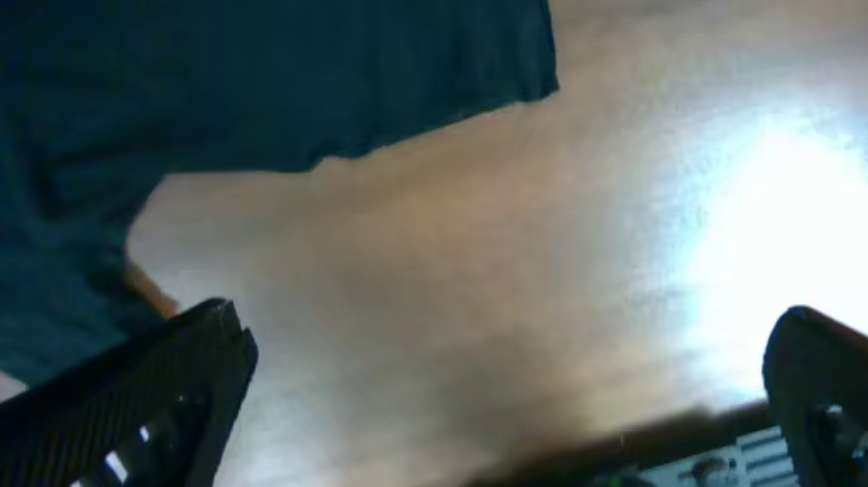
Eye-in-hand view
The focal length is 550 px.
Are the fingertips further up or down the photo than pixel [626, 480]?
The fingertips are further up in the photo.
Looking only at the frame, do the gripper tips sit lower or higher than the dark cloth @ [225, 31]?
In the frame, the gripper tips appear lower than the dark cloth @ [225, 31].
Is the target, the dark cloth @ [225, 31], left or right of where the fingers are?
Left, judging by the image.
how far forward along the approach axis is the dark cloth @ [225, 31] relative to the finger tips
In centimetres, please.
27.5 centimetres more.
